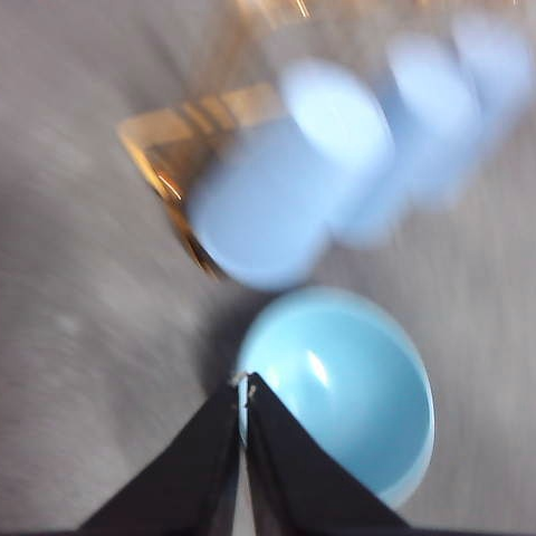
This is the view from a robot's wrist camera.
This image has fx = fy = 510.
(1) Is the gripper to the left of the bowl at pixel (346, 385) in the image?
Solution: yes
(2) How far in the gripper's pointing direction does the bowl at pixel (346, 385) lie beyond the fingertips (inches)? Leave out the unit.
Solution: 7.2
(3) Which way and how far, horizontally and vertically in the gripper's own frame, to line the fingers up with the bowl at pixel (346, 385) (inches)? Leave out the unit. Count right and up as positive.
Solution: (2.7, -4.7)
